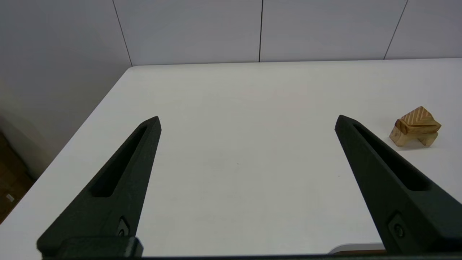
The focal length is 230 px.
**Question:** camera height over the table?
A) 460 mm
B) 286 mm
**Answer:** B

